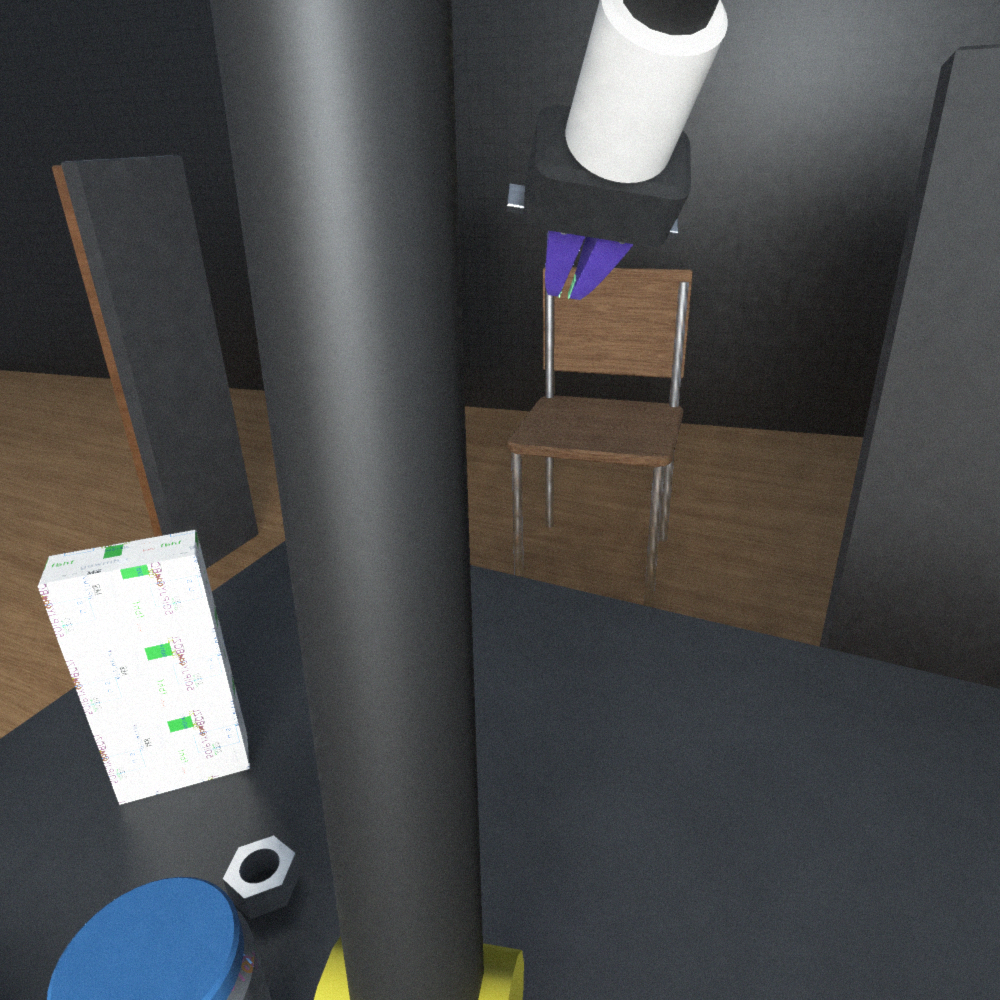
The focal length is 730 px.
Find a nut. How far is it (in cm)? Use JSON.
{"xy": [254, 864], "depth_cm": 47.8}
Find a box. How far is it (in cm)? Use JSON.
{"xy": [148, 662], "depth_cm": 49.5}
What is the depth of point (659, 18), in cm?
30.0
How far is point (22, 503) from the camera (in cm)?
277.1
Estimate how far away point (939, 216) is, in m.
0.952
